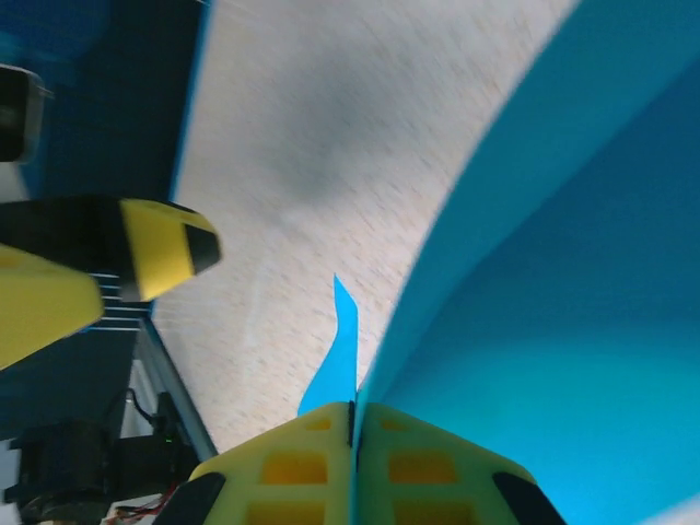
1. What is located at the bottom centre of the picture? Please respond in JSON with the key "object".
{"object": "a pair of yellow gripper fingers with black parts"}
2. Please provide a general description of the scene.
A yellow and black gripper at the bottom of the view pinches a thin blue sheet, which curves up and fills much of the right side. Beneath it is a pale, speckled surface. On the left are further yellow and black parts, along with dark equipment and some wiring.
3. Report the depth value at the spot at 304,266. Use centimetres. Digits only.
31.7
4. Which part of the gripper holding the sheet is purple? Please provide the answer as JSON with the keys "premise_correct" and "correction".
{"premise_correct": false, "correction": "No part of the gripper holding the sheet is purple; its fingers are yellow with black parts."}
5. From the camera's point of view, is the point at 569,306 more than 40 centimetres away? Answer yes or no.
no
